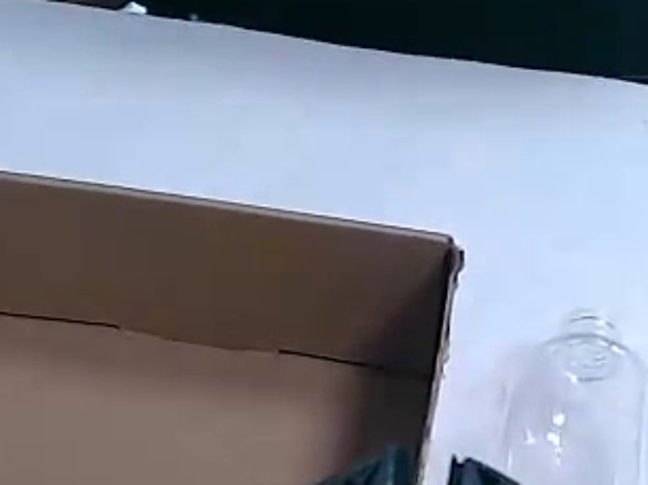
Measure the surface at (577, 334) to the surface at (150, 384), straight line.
13.4 cm
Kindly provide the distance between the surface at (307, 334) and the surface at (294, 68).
19.3 cm
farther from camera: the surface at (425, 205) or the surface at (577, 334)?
the surface at (425, 205)
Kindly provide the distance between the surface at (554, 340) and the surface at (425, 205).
8.5 cm
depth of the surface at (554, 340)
30.0 cm
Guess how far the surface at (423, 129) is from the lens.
40.6 cm
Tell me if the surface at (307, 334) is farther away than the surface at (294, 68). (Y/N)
N
